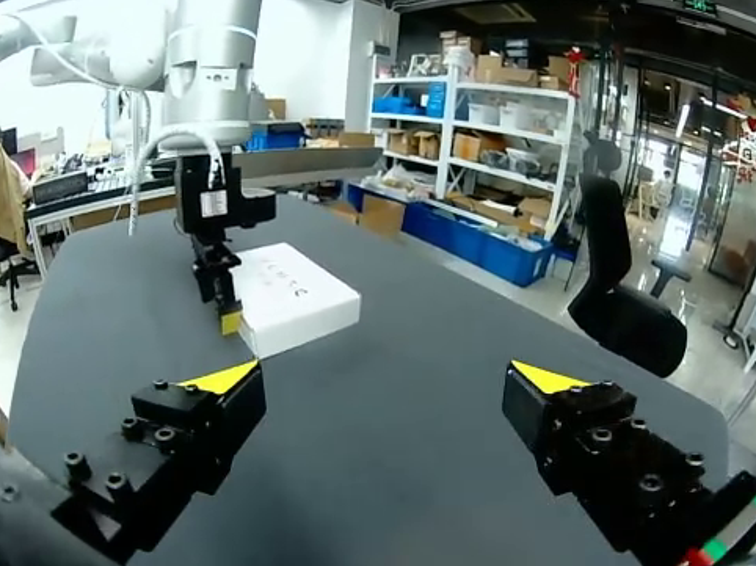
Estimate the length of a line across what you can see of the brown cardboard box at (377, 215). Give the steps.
Real span ≈ 29.3 cm
Opposite edges: (363, 211), (402, 222)
Span in the image = √((402 − 363)² + (222 − 211)²) = 41 px
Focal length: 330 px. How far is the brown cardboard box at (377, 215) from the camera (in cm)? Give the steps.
Depth = focal length × real span ÷ span in the image = 330 × 29.3 ÷ 41 = 235.8 cm
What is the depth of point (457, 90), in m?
2.773
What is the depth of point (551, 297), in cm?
207.4
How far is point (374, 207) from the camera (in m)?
2.330
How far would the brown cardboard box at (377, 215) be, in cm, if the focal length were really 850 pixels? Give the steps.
Depth = focal length × real span ÷ span in the image = 850 × 29.3 ÷ 41 = 607.4 cm
